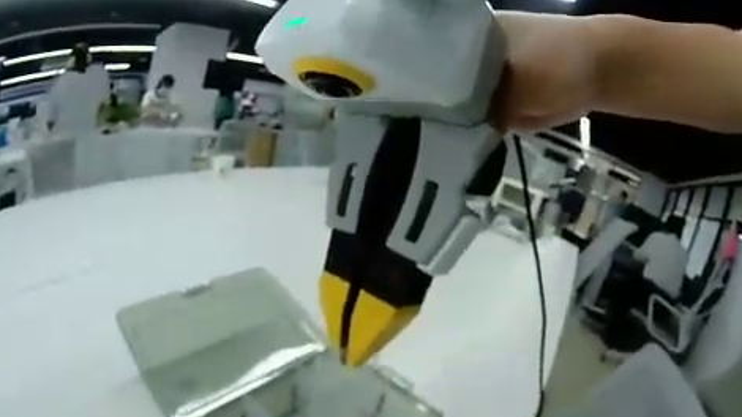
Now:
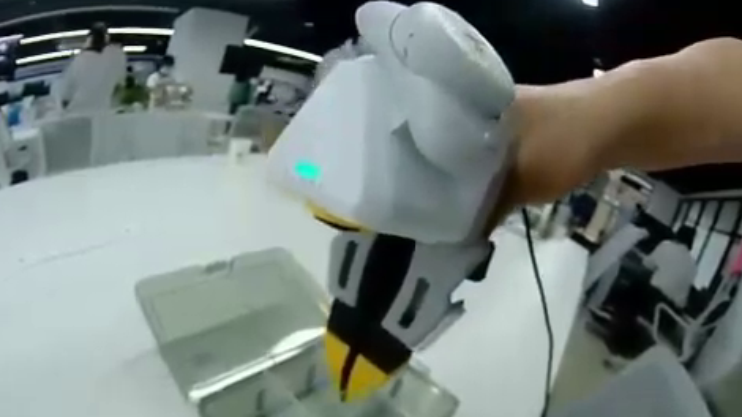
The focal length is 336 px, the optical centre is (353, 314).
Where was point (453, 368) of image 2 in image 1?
[440, 381]
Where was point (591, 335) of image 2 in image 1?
[585, 331]
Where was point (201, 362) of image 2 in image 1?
[183, 388]
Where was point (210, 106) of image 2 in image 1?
[196, 122]
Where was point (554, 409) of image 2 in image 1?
[549, 411]
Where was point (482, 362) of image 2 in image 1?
[471, 370]
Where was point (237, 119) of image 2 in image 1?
[222, 134]
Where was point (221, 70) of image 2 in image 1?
[205, 85]
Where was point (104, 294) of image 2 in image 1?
[91, 320]
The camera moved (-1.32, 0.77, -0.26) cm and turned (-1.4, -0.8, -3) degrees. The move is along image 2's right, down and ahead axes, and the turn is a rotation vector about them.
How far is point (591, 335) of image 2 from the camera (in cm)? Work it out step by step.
In image 1: (585, 331)
Lens distortion: too large to triangulate
Estimated depth ≈ 233.6 cm
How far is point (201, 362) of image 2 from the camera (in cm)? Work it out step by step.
In image 1: (183, 388)
Lens distortion: too large to triangulate
Estimated depth ≈ 23.0 cm
